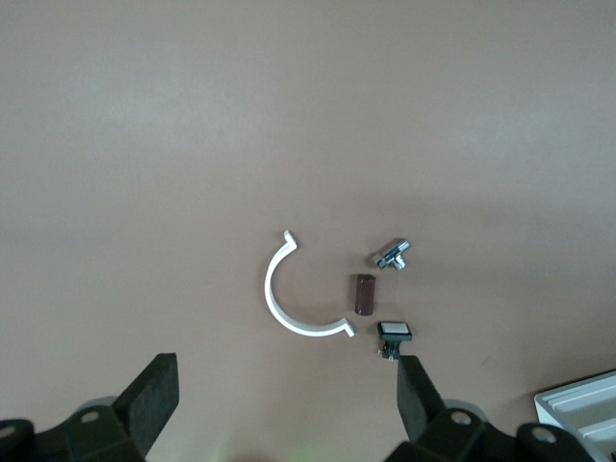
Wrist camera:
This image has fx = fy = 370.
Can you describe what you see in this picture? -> I see my two dark gripper fingers above a plain surface with a curved white piece, a small dark brown block, a shiny metal fitting and a small black part on it, and the corner of a pale tray at the right edge.
What is the depth value of the point at pixel (582,409)? Round it. -> Approximately 25 inches.
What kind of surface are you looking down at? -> It's a plain, smooth greyish-beige surface.
How far is the point at pixel (271,297) from me, looking through this camera? Round it. -> Approximately 24 inches.
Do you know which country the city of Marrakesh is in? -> Morocco
